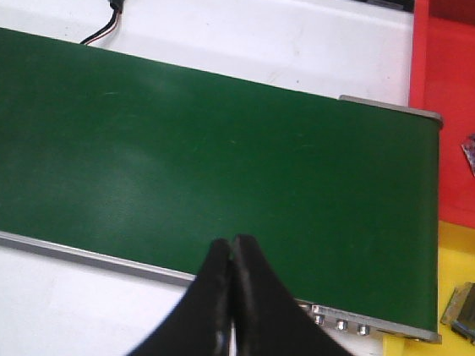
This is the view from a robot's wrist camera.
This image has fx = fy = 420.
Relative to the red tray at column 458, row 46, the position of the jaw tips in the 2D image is lower.
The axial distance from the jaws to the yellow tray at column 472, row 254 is 0.191 m.
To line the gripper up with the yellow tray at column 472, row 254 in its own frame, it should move 0.188 m to the right and 0.121 m down.
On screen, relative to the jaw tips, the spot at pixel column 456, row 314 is lower.
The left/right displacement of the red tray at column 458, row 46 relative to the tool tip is 0.224 m to the right.
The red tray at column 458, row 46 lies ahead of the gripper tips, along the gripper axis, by 0.341 m.
